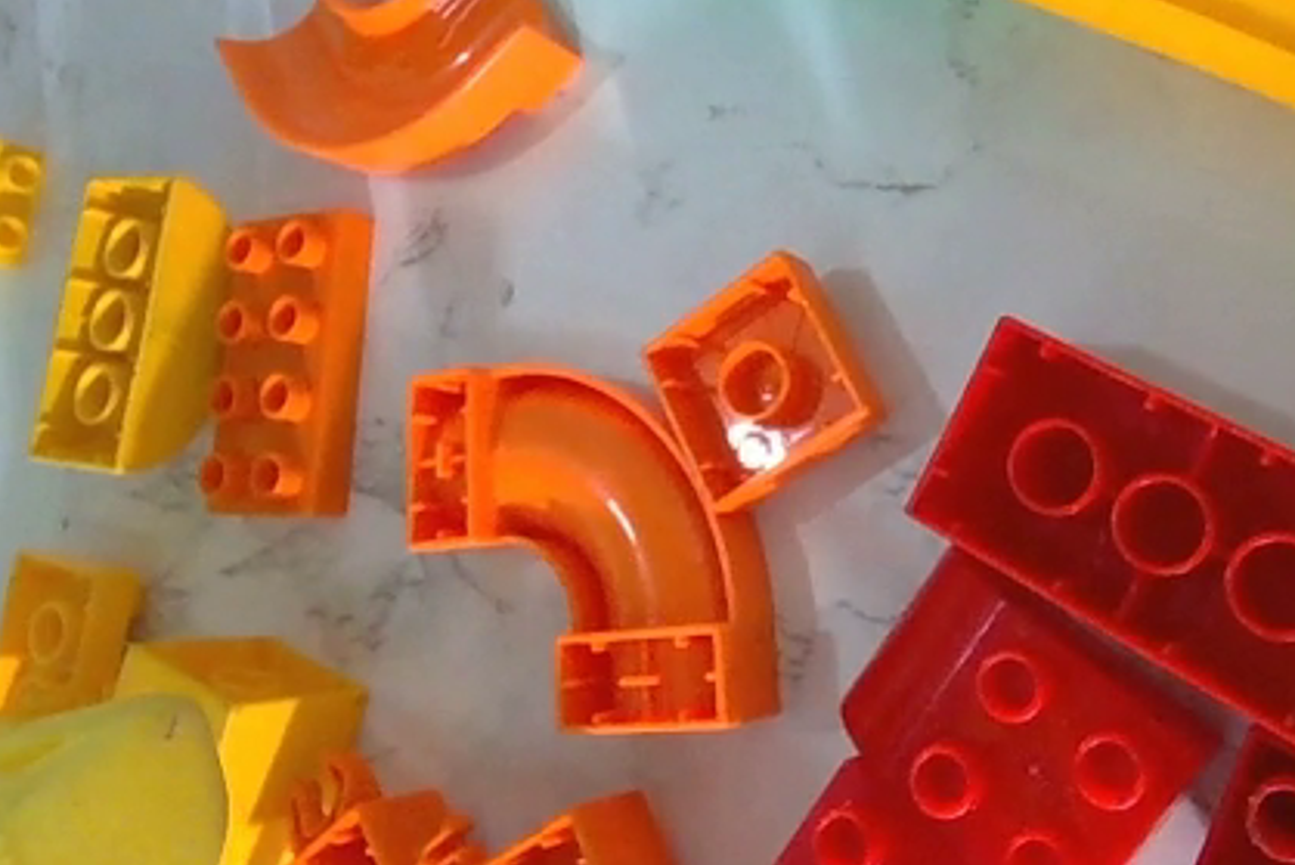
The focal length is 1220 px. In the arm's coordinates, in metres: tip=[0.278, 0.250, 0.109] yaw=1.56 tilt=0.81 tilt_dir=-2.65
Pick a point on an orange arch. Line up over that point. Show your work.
Orange arch: at (599, 541)
Going straight down, the gripper lands at: (1083, 709)
Gap right in the image ≈ -0.085 m
Gap up in the image ≈ 0.024 m
Image right, in the arm's axes = (cos(yaw), sin(yaw)) = (cos(1.56), sin(1.56)) = (0.011, 1.000)
Image up, in the arm's axes = (-sin(yaw), cos(yaw)) = (-1.000, 0.011)
Move = gap right × image right + gap up × image up = -0.085 × (0.011, 1.000) + 0.024 × (-1.000, 0.011) = (-0.025, -0.085) m
New position = tip + move = (0.278, 0.250) + (-0.025, -0.085) = (0.253, 0.165) m
Length of the move = √((-0.025)² + (-0.085)²) = 0.089 m
Lined up before moving (within 0.02 m)? 0.089 ≥ 0.02, so no
